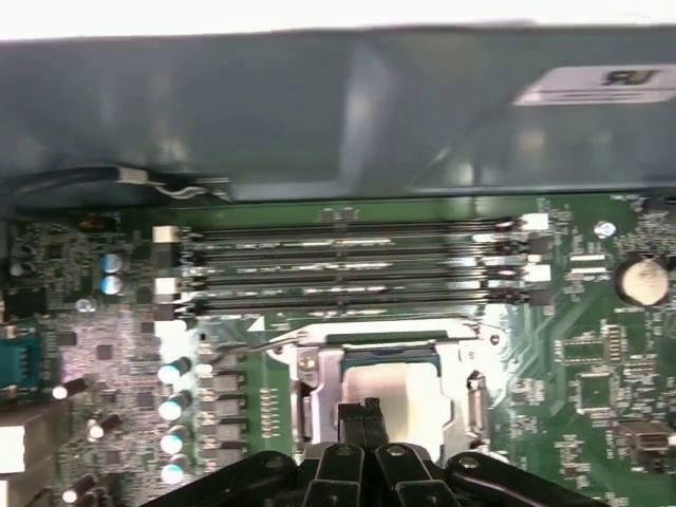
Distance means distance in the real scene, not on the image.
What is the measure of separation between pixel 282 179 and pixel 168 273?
5.8 cm

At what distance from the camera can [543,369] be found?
0.184 meters

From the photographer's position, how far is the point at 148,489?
0.178 meters

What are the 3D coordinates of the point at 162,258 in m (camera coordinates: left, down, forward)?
(0.068, 0.000, 0.163)

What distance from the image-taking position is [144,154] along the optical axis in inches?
4.72

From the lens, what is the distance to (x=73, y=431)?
17.8 centimetres

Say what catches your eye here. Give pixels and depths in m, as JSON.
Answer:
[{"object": "silvery cpu cover", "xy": [318, 370], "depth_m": 0.177}, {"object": "green motherboard", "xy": [592, 360], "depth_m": 0.185}]

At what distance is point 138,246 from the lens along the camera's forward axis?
0.180 metres

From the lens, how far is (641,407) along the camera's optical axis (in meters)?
0.185

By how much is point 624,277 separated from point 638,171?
0.166 feet

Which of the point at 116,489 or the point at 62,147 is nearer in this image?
the point at 62,147

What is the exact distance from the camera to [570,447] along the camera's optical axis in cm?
18.4

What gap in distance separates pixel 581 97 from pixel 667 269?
0.492 ft

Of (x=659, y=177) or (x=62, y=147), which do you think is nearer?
(x=62, y=147)

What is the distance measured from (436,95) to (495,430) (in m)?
0.156

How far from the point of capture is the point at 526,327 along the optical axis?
18.4cm

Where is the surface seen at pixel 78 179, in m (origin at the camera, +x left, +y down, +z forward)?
(0.077, -0.024, 0.124)
